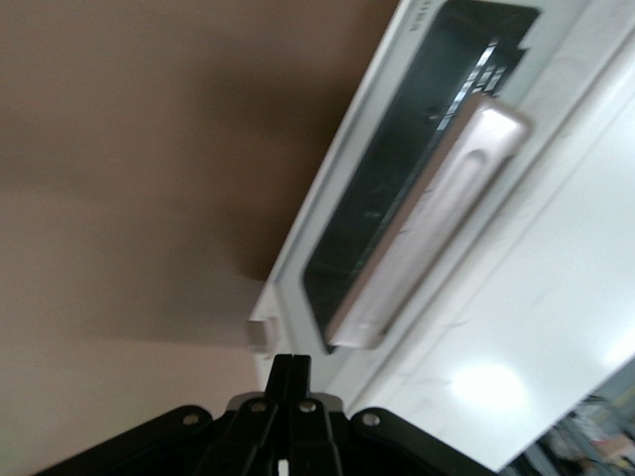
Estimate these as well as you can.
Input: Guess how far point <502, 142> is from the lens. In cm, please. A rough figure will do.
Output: 15 cm
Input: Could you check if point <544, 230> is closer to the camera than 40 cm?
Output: Yes
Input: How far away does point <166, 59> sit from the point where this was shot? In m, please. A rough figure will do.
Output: 0.26 m
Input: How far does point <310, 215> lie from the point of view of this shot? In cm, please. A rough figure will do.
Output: 33 cm
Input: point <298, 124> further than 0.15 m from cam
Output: Yes
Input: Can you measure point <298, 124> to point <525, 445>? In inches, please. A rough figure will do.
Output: 13 in
